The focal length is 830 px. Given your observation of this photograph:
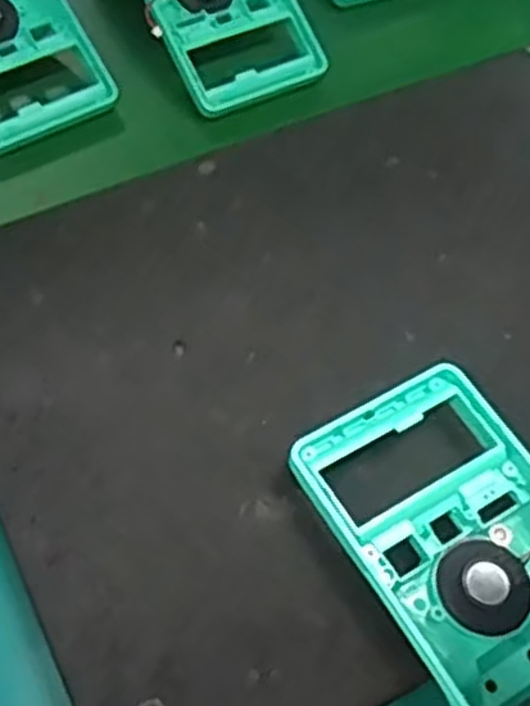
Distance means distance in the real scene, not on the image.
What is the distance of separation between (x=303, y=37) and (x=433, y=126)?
0.103 meters

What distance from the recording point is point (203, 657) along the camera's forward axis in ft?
0.934

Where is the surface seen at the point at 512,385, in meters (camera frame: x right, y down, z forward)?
(0.102, 0.014, 0.356)

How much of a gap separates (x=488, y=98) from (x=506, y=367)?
0.158 meters

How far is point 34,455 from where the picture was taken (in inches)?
12.35

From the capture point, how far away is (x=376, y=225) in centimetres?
39.8

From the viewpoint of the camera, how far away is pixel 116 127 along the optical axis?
1.476 feet

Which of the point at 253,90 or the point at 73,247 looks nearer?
the point at 73,247

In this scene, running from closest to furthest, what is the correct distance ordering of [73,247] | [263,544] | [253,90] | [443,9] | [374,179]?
[263,544]
[73,247]
[374,179]
[253,90]
[443,9]

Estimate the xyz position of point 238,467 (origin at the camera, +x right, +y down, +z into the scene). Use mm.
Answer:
(-11, 45, 324)

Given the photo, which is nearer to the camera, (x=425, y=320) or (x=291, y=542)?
(x=291, y=542)

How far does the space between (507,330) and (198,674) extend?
0.199 metres

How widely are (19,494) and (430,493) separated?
0.154m

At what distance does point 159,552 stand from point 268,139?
0.689 feet

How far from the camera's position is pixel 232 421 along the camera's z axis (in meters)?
0.334

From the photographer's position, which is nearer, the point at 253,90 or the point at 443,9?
the point at 253,90

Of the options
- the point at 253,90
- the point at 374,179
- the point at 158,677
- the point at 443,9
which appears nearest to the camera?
the point at 158,677

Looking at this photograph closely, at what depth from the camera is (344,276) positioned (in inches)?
14.95

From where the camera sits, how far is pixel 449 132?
0.429m

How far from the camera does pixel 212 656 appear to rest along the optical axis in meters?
0.285

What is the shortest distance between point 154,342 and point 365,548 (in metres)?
0.123

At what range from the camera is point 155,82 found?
0.475 meters

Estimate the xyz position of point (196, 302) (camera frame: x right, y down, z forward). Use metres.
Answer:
(-0.030, -0.022, 0.363)
